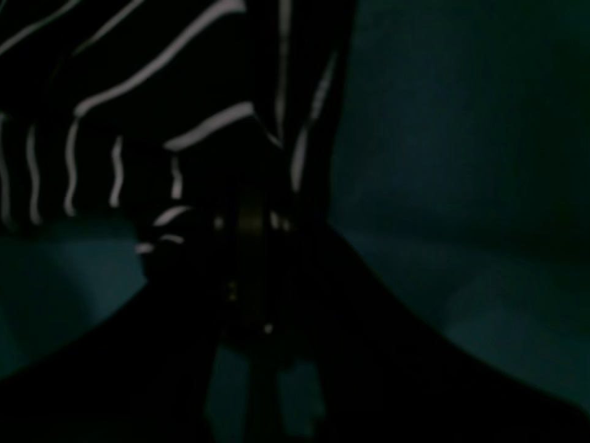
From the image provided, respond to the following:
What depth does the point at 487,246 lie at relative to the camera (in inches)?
4.33

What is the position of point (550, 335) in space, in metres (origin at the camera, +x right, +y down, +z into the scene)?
(0.076, 0.034, 0.106)

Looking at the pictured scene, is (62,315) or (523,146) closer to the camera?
(523,146)

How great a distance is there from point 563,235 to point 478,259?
23mm

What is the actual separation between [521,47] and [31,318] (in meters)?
0.280

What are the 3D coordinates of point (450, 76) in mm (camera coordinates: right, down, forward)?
(49, -45, 110)

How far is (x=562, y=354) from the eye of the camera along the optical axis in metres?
0.106

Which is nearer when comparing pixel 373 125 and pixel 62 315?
pixel 373 125

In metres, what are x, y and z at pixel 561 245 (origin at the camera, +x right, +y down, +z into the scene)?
(0.077, 0.007, 0.104)

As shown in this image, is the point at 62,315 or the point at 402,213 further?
the point at 62,315

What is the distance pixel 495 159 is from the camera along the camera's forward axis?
0.108 m

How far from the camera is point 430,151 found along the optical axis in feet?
0.373

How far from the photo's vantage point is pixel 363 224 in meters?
0.122

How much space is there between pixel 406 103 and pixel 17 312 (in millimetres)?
260

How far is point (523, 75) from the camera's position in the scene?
10.4 centimetres

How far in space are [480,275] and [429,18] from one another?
0.272 feet

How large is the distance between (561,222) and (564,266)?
0.042 ft

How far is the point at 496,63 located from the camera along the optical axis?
0.347 feet

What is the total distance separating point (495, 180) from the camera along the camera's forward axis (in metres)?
0.108

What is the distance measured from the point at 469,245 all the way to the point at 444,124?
3.9 cm

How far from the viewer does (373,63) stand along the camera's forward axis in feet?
0.382
